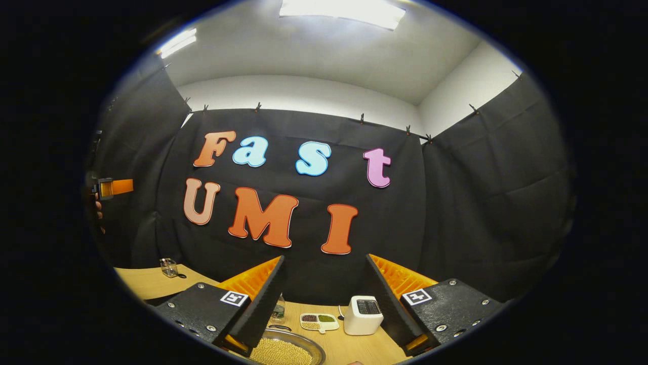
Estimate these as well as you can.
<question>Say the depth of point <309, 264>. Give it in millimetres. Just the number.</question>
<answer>769</answer>
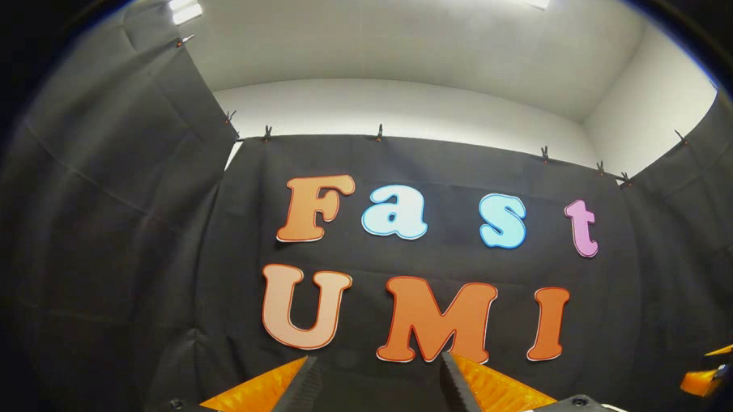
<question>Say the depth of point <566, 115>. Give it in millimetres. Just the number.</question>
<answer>1981</answer>
